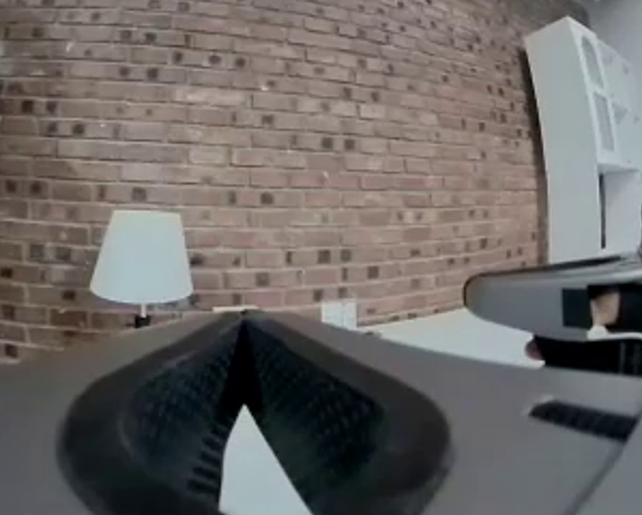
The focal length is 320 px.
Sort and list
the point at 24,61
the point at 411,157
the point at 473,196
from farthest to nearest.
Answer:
1. the point at 473,196
2. the point at 411,157
3. the point at 24,61

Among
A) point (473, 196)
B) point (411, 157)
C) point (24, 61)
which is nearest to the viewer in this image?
point (24, 61)

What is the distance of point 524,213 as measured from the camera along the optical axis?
145.7cm

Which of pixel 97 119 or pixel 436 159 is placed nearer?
pixel 97 119

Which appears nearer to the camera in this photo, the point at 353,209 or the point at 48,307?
the point at 48,307

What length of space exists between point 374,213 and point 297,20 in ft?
2.250

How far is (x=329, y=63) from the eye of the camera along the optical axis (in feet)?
3.058

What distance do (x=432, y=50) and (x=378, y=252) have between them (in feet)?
2.715

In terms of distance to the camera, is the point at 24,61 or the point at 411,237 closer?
the point at 24,61

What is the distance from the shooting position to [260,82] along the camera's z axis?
33.15 inches

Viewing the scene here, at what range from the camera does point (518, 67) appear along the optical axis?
1.407m

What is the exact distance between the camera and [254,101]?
0.843 meters

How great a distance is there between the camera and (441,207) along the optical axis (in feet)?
3.938

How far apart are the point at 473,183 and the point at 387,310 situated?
607 millimetres

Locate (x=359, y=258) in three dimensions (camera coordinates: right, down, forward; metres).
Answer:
(0.122, 0.005, 1.065)

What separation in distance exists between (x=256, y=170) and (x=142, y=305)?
47.4 centimetres

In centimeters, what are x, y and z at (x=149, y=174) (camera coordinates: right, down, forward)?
(-44.6, -20.1, 74.8)

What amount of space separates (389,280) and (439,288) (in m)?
0.234

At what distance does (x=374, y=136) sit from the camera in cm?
103.7

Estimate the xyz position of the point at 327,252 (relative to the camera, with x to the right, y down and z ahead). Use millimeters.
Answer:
(20, -15, 1010)

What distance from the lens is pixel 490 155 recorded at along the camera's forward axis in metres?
1.315

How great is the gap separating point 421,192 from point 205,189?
74.8cm

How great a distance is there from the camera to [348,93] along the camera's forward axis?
97.6cm
